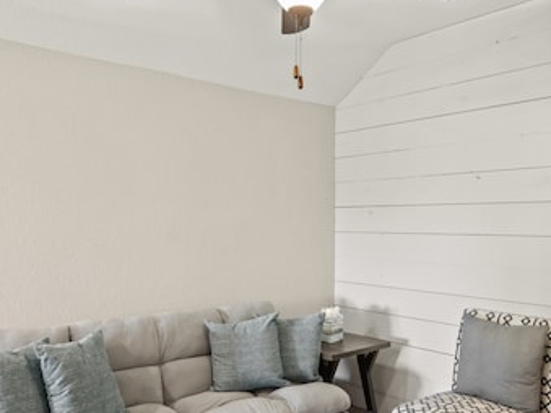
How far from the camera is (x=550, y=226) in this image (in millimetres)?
2987

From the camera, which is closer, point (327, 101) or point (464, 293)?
point (464, 293)

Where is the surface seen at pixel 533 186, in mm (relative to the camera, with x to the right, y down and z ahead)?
(1436, -111, 3067)

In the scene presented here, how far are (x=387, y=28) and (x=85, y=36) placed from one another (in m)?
1.81

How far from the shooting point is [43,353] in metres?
2.46

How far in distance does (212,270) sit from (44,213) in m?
1.12

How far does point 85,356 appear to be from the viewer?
255cm

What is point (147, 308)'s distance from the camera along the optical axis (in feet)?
10.8

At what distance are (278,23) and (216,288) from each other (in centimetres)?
170

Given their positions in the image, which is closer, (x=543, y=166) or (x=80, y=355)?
(x=80, y=355)

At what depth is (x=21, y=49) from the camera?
113 inches

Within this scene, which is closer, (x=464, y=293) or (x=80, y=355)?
(x=80, y=355)

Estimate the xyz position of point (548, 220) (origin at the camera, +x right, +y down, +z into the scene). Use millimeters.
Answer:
(1485, 77, 2998)

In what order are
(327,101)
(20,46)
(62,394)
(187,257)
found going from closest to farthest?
(62,394), (20,46), (187,257), (327,101)

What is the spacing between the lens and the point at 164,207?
3.38m

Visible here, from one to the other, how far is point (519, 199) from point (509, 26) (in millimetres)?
991

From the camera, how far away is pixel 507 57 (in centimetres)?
319

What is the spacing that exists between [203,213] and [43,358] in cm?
141

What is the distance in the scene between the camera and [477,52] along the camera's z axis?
333 centimetres

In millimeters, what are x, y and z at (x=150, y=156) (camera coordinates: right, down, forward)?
(-757, -298, 3326)

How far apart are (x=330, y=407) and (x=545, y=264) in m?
1.41

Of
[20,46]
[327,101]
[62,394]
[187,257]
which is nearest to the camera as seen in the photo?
[62,394]

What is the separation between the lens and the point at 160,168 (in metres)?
3.36
